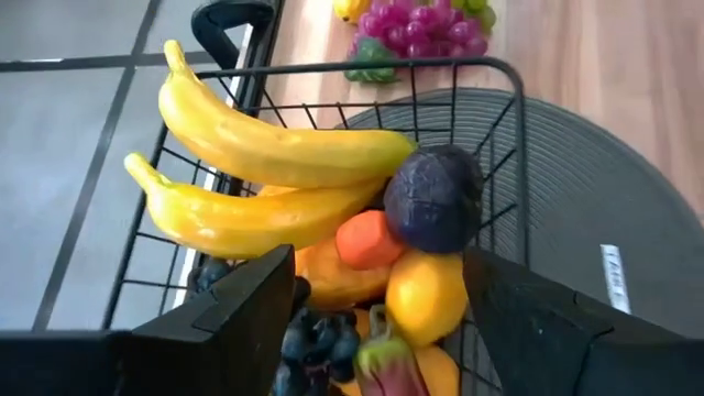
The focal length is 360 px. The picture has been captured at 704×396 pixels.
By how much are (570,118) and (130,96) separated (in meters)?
1.892

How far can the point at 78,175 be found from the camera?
1584 mm

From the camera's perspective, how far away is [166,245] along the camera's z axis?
1358 mm

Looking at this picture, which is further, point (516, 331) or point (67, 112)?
point (67, 112)

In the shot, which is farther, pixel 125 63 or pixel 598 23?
pixel 125 63

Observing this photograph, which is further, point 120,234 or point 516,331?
point 120,234

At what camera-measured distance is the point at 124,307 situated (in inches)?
52.07

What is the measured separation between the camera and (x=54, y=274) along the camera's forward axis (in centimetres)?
144.9

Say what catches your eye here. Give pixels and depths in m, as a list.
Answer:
- dark plum [432, 202]: 0.185 m

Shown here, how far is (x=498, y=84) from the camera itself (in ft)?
1.038

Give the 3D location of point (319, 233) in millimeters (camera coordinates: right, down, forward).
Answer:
(-23, 21, 232)

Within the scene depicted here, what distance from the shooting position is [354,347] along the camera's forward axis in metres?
0.205

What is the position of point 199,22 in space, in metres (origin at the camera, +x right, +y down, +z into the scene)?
(-0.169, -0.195, 0.385)

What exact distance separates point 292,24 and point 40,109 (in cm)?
207.6

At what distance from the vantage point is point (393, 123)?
0.326 meters

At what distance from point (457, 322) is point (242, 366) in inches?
7.14

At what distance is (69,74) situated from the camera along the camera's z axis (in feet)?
5.953

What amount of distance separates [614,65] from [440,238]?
0.799ft
